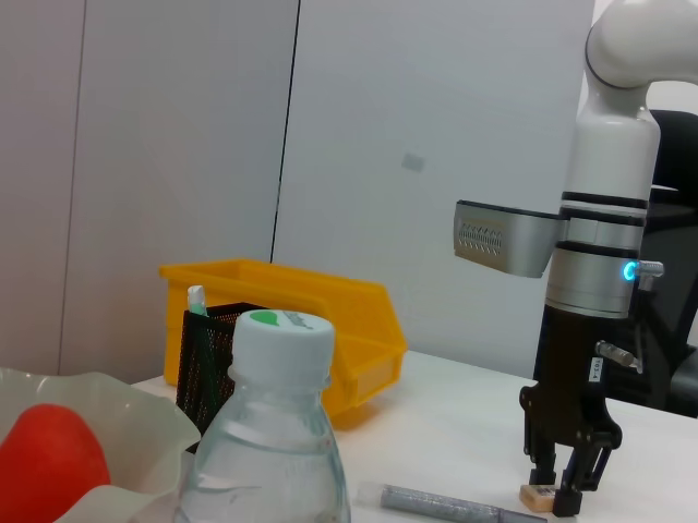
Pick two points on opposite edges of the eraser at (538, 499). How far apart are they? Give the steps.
True size ≈ 2.3 cm
Opposite edges: (520, 499), (553, 499)
Apparent size = 553 - 520 = 33 px
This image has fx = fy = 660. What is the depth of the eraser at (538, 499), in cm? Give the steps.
Depth = focal length · true size / apparent size = 660 · 2.3 / 33 = 46.0 cm
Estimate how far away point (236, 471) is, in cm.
20.1
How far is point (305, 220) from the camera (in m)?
0.970
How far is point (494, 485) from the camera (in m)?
0.523
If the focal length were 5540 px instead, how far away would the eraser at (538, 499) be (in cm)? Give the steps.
Depth = focal length · true size / apparent size = 5540 · 2.3 / 33 = 386.1 cm
